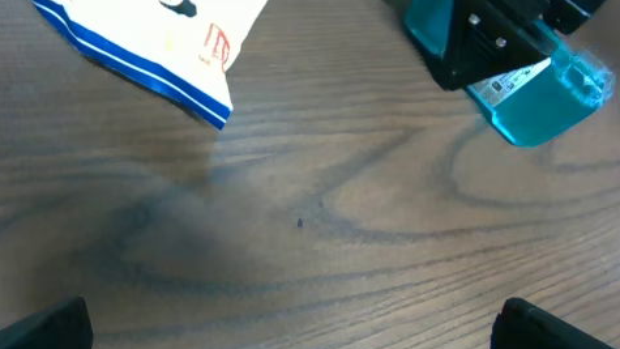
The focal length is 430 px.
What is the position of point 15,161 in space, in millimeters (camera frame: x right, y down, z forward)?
(-145, -6, 200)

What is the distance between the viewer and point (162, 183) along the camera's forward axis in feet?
0.72

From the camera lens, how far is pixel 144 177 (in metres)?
0.22

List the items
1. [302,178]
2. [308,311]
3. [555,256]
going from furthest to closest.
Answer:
1. [555,256]
2. [302,178]
3. [308,311]

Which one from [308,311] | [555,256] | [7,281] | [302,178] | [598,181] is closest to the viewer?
[7,281]

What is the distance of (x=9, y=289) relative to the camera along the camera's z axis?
0.18 m

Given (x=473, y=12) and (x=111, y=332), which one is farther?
(x=473, y=12)

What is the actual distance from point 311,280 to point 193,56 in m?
0.13

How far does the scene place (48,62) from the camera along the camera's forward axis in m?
0.22

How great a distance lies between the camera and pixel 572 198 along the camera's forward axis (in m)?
0.32

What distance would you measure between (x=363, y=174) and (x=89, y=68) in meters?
0.17

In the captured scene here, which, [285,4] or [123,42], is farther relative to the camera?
[285,4]

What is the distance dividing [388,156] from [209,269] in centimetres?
13.4

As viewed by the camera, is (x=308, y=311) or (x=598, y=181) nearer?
(x=308, y=311)

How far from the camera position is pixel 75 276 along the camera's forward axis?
191 mm

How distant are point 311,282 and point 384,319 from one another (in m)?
0.05

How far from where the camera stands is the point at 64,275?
190mm

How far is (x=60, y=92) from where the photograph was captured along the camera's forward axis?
22.0 cm

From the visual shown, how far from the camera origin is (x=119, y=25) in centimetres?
18.8

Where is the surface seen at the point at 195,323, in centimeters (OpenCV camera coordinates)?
(-5.5, 7.1, 20.1)

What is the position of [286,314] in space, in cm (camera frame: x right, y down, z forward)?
(-1.2, 7.2, 21.8)

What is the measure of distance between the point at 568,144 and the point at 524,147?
0.159ft
